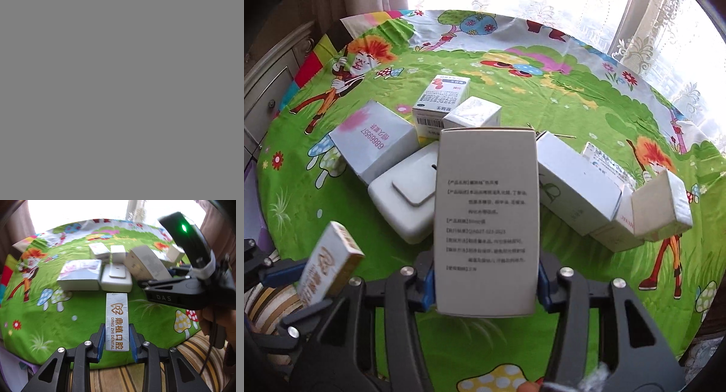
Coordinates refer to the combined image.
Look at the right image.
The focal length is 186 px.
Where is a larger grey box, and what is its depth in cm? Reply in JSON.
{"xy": [486, 217], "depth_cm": 8.1}
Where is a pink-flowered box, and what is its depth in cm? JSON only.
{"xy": [374, 144], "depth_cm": 13.3}
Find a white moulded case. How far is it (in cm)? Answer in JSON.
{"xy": [404, 199], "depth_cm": 12.5}
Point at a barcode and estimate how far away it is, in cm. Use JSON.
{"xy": [430, 122], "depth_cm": 15.9}
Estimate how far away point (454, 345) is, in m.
0.100
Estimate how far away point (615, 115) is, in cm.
24.4
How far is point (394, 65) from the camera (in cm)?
27.0
